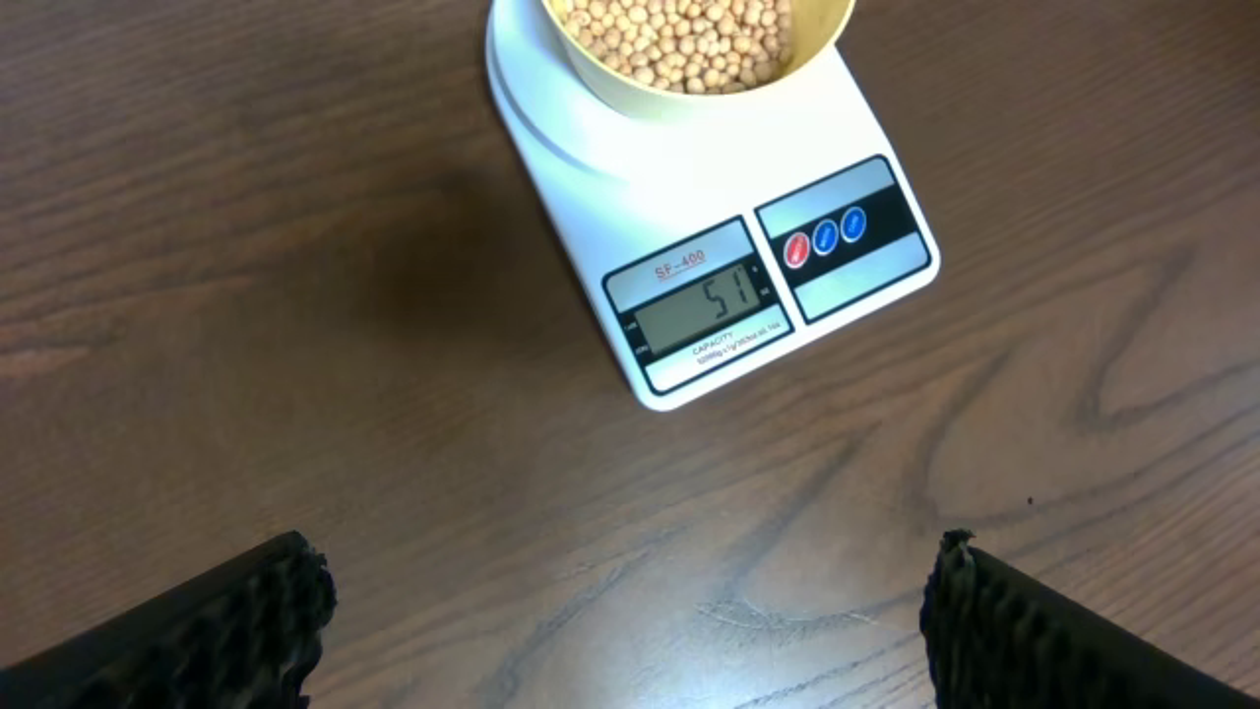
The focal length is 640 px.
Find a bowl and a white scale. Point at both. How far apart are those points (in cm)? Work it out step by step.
Bowl: pixel (619, 87), depth: about 22.7 cm
White scale: pixel (741, 225), depth: about 27.4 cm
Gap across the image: about 6.5 cm
Depth gap = 27.4 - 22.7 = 4.7 cm
Distance = sqrt(gap across the image^2 + depth gap^2) = sqrt(6.5^2 + 4.7^2) = 8.0 cm
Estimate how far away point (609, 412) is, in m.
0.277
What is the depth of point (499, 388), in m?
0.275
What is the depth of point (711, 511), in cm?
27.3
